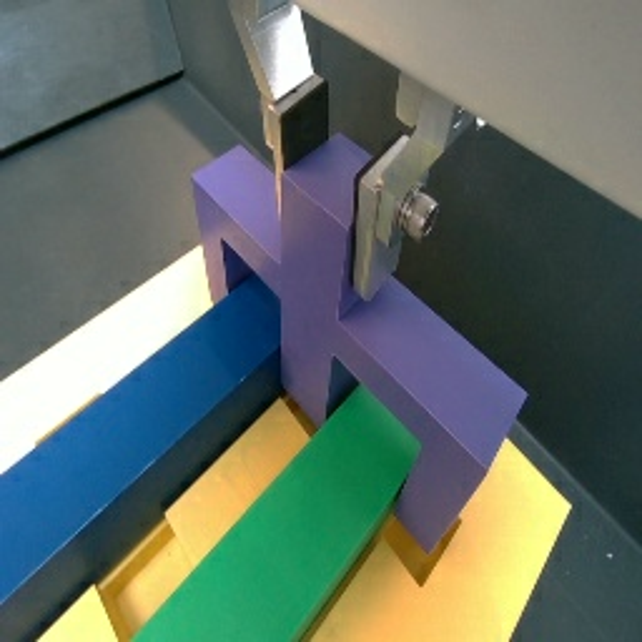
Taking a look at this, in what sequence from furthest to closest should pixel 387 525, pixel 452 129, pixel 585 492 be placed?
pixel 585 492
pixel 387 525
pixel 452 129

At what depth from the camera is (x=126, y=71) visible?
407 millimetres

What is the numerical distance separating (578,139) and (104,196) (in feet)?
1.210

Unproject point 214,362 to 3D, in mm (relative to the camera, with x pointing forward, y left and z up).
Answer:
(183, 47, -15)

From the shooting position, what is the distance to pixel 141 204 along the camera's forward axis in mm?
344

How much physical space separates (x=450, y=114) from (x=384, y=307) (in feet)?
0.218

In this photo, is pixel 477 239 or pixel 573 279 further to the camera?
pixel 477 239

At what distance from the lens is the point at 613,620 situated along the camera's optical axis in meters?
0.223

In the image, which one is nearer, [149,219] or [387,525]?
[387,525]

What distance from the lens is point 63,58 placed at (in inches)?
14.88

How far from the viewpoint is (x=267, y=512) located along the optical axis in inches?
6.11

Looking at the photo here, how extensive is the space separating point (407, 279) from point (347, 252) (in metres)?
0.198

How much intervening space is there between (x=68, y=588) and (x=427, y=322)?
0.162 meters

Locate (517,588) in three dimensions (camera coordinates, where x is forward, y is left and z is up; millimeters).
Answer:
(175, -92, -91)

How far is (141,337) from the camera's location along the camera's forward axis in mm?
220

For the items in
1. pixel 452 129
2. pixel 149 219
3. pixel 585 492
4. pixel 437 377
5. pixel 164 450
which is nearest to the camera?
pixel 452 129

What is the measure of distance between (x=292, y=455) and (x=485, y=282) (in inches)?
6.54

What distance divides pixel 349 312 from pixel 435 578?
10.2 centimetres

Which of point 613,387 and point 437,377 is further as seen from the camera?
point 613,387

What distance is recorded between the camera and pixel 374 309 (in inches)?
5.86

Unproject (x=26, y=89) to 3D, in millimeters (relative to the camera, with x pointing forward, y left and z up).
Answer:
(363, 269, 163)

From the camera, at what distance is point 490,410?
130mm

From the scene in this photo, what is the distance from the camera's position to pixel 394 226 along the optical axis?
11.2cm
